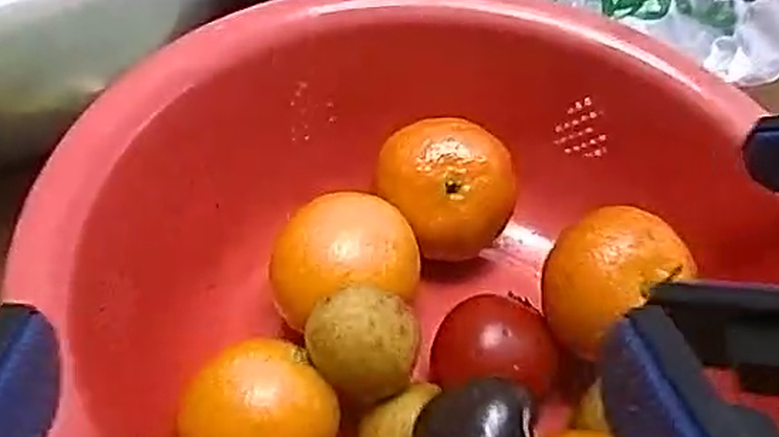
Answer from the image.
Would turning the camera right swing it away from or toward the red bowl @ column 145, row 234? Format: JSON
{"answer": "away from"}
Could the gripper sweep through the whole left half of the photo and hit the part of the red bowl @ column 145, row 234? Format: JSON
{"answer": "yes"}
